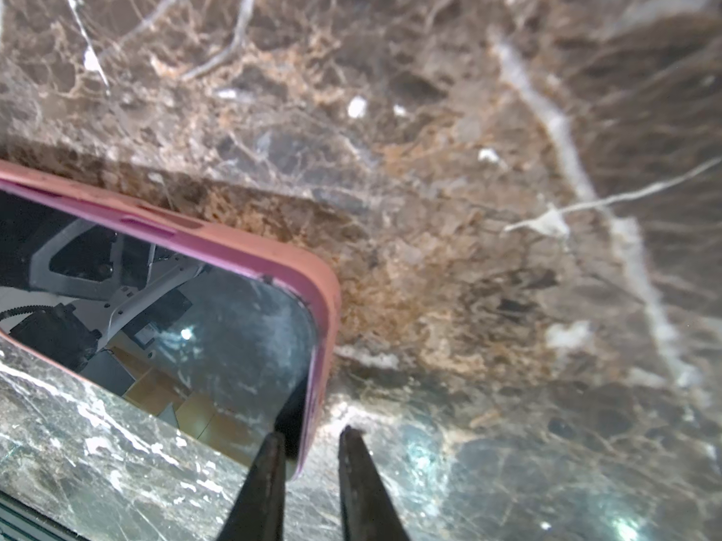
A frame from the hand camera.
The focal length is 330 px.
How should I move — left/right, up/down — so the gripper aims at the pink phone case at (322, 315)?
right by 0.3 centimetres / up by 4.2 centimetres
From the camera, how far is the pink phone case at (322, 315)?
approximately 7.8 centimetres
